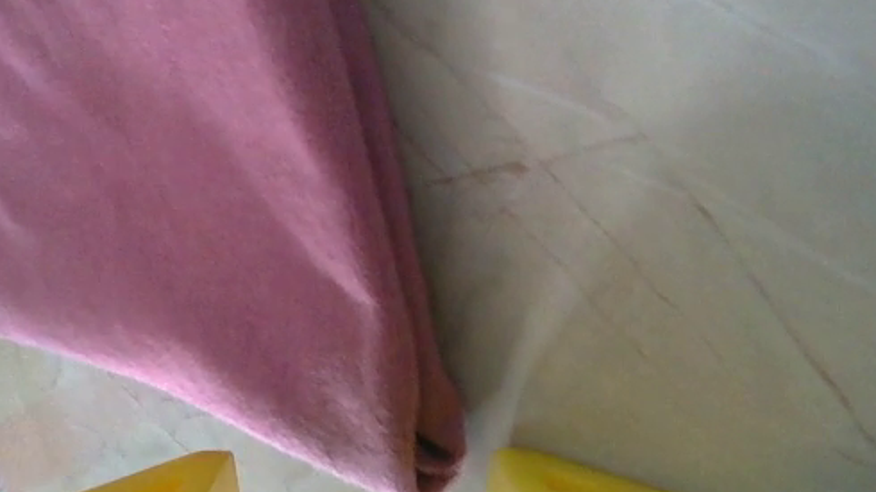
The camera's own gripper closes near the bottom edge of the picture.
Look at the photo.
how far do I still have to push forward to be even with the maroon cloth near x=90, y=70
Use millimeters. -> Approx. 43 millimeters.
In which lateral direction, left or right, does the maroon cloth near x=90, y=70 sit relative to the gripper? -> My answer: left.
